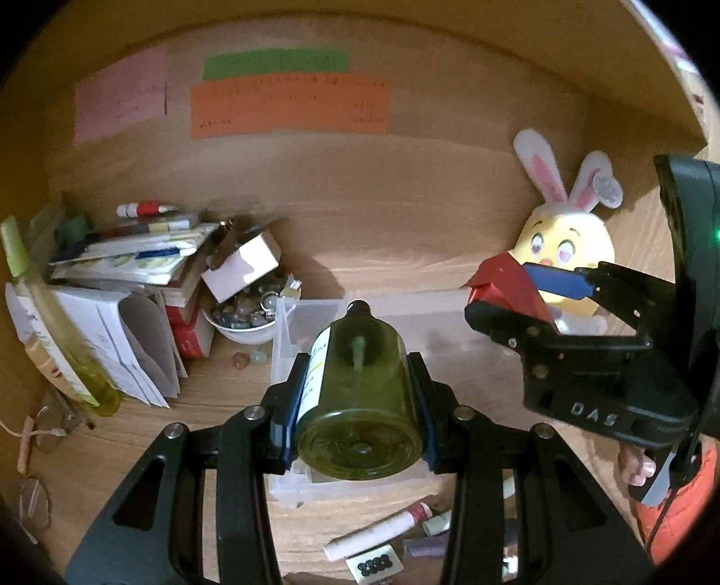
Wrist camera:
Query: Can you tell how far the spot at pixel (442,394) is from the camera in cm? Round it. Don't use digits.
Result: Nine centimetres.
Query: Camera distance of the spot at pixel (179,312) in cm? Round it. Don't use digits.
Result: Twenty-one centimetres.
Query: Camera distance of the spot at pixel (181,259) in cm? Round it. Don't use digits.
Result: Eighteen centimetres.
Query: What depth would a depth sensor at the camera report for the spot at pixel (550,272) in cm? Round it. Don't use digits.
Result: Sixteen centimetres.
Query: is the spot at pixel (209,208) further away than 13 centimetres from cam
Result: Yep.
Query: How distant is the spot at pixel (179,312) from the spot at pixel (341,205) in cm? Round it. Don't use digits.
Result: Twenty centimetres.
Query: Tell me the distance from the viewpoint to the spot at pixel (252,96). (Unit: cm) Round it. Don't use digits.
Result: Twenty-one centimetres.
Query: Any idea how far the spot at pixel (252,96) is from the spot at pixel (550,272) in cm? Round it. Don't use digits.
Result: Thirty centimetres.
